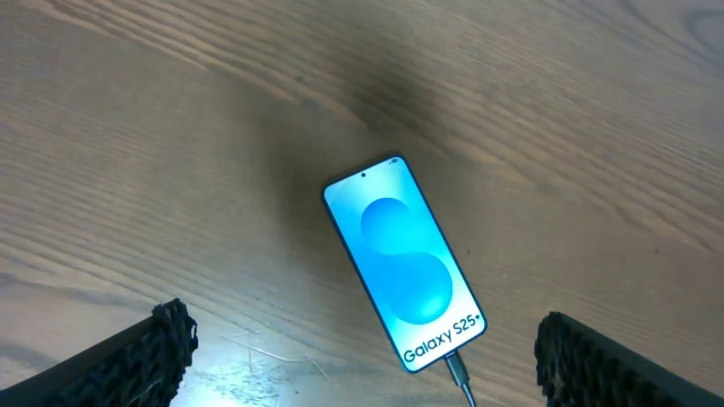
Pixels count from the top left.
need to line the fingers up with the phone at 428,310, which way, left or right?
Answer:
right
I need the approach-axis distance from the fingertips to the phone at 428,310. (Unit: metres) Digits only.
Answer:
0.146
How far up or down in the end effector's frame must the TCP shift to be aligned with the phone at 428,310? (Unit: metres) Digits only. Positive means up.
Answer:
-0.124
